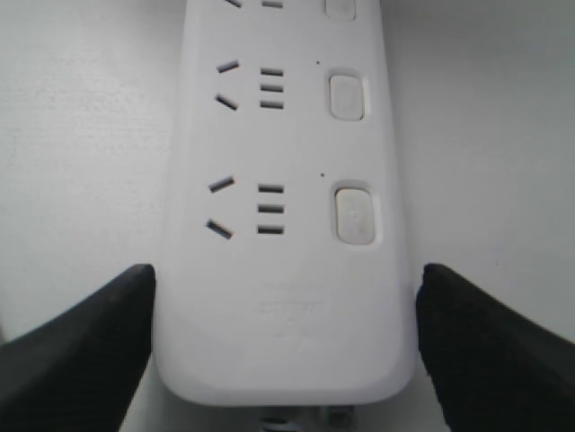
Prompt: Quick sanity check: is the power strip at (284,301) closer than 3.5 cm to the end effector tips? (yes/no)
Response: Yes.

